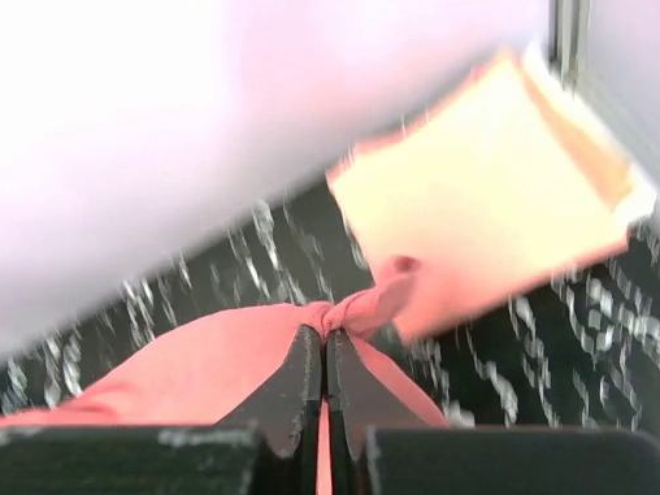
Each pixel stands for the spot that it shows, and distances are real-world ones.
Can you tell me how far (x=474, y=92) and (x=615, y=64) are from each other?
0.144 metres

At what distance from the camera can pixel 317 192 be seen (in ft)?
2.191

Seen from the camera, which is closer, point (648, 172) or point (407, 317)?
point (407, 317)

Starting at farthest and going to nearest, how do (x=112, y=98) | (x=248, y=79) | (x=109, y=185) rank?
(x=109, y=185) > (x=248, y=79) > (x=112, y=98)

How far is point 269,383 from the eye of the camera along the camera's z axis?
100mm

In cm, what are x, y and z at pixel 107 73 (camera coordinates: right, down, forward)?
(-19.2, -15.0, 44.3)

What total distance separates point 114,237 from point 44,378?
271mm

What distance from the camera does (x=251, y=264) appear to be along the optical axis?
2.177 feet

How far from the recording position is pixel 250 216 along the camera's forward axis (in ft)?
2.269

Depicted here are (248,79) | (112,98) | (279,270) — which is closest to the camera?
(112,98)

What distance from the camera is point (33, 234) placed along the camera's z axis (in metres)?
0.571

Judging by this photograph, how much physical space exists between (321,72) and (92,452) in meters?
0.533

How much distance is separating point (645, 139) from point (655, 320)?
198 millimetres

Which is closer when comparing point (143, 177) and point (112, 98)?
point (112, 98)

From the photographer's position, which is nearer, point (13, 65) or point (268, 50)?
point (13, 65)

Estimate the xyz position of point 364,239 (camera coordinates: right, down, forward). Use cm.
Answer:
(3.6, -0.8, 54.3)

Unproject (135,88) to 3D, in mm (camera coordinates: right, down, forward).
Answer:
(-176, -143, 465)

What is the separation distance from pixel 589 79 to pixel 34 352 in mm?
839

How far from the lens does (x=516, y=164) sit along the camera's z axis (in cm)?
50.0

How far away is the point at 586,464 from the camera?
0.106 ft

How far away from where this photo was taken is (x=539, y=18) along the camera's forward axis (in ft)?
1.888

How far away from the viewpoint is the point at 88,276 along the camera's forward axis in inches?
26.44

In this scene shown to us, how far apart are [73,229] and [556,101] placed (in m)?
0.547
